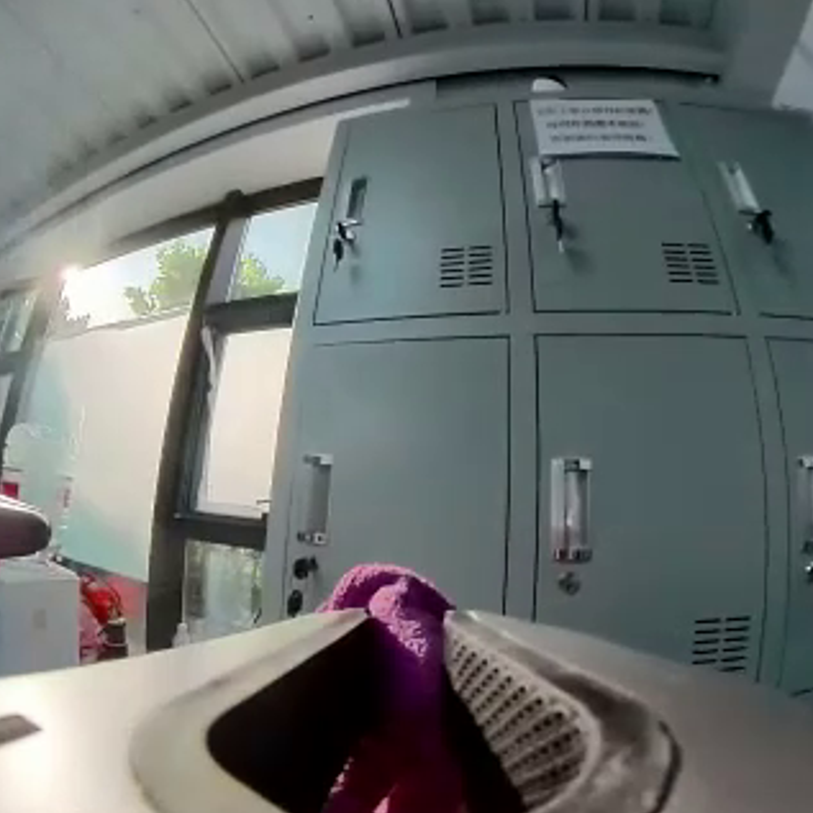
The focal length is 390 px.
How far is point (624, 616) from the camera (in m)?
0.339
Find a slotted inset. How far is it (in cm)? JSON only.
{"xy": [691, 262], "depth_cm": 40.8}
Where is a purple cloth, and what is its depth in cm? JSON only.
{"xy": [406, 755], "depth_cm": 8.9}
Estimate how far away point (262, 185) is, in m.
1.620
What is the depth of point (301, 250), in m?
1.531
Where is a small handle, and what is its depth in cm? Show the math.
Position in the image: (573, 473)
Opposite edges: (571, 457), (571, 560)
Size in the image = 560 - 457 = 103 px
Physical size: about 10.7 cm
Distance from the camera = focal length * physical size / size in the image = 390 * 10.7 / 103 = 40.5 cm
